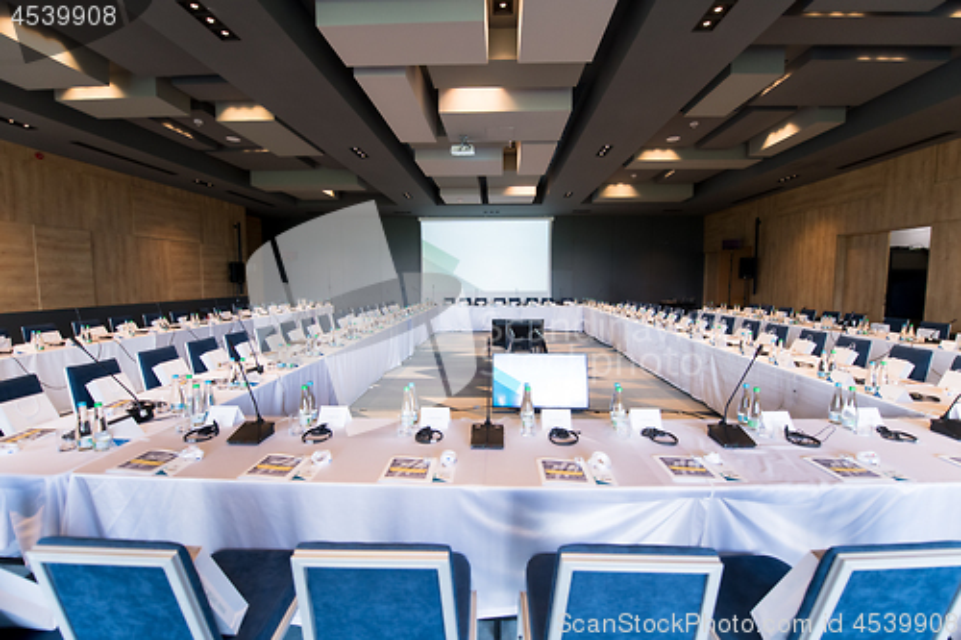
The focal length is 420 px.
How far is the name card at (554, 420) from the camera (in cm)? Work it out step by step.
Edges: (540, 419), (571, 419)
Real size: about 16.3 cm
Size in pixels = 571 - 540 = 31 px
Distance = focal length * real size / size in pixels = 420 * 16.3 / 31 = 220.8 cm
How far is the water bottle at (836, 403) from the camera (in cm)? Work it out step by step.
Edges: (838, 382), (834, 424)
Real size: about 22.9 cm
Size in pixels = sqrt((838 - 834)^2 + (424 - 382)^2) = 42 px
Distance = focal length * real size / size in pixels = 420 * 22.9 / 42 = 229.0 cm
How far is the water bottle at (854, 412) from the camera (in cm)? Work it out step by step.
Edges: (849, 386), (867, 434)
Real size: about 27.3 cm
Size in pixels = sqrt((867 - 849)^2 + (434 - 386)^2) = 51 px
Distance = focal length * real size / size in pixels = 420 * 27.3 / 51 = 224.8 cm
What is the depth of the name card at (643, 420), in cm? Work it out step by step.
Edges: (629, 420), (661, 420)
Real size: about 17.3 cm
Size in pixels = 661 - 629 = 32 px
Distance = focal length * real size / size in pixels = 420 * 17.3 / 32 = 227.1 cm
